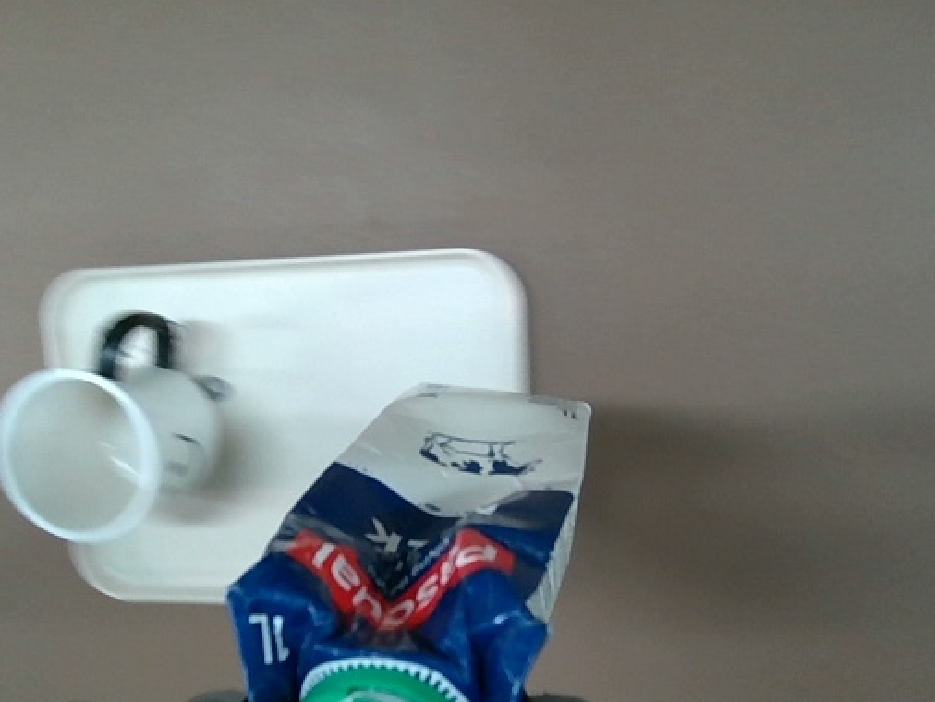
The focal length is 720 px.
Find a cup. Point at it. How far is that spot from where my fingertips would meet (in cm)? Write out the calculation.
Where the fingertips would meet: at (406, 666), depth ≈ 16.4 cm
Cup: at (89, 447), depth ≈ 43.5 cm
Forward = object depth - fingertip depth = 43.5 - 16.4 = 27.1 cm
Right of the fingertips ≈ -21.2 cm
Down from the fingertips ≈ -3.4 cm
Straight-line distance = √(forward² + right² + down²) = √(27.1² + (-21.2)² + (-3.4)²) = 34.6 cm
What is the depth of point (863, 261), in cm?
39.4
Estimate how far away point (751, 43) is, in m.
0.39
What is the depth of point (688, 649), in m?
0.44
